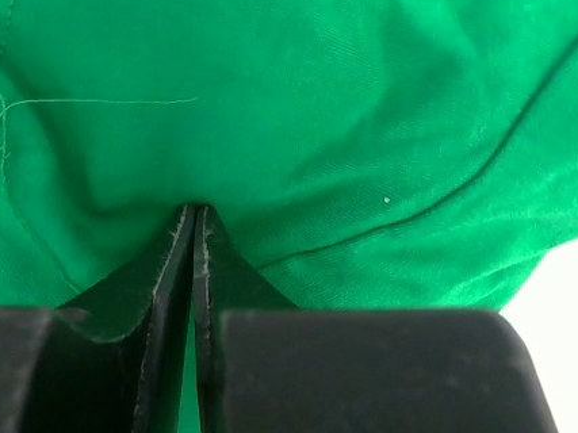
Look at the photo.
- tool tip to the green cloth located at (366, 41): 7 cm
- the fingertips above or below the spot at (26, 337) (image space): above
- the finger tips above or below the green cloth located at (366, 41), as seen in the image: below
